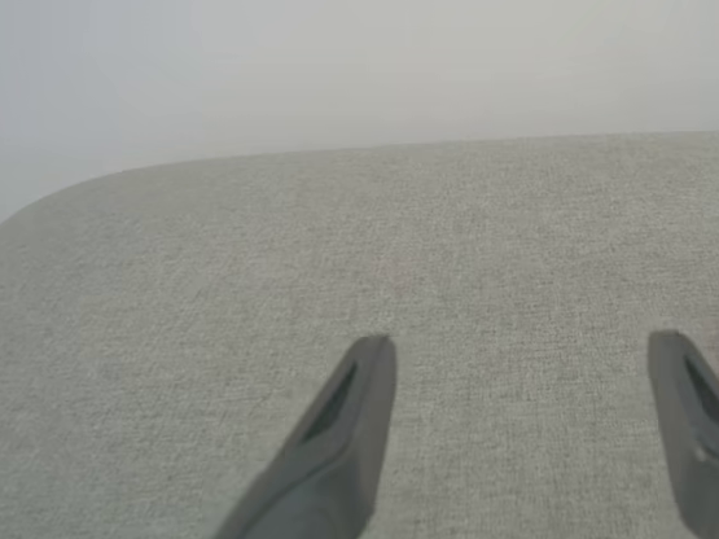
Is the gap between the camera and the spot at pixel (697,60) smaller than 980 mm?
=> Yep.
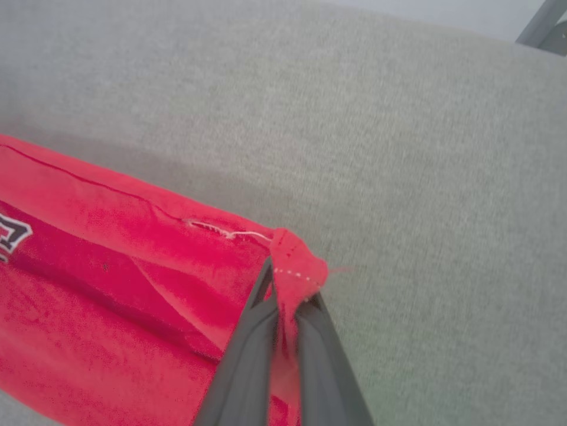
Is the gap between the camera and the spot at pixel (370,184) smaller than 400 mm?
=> Yep.
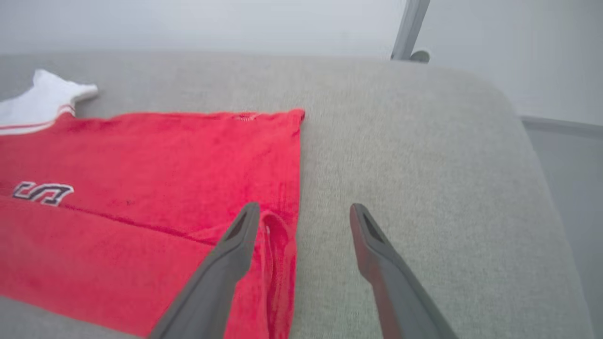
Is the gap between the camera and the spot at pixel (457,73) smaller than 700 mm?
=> Yep.
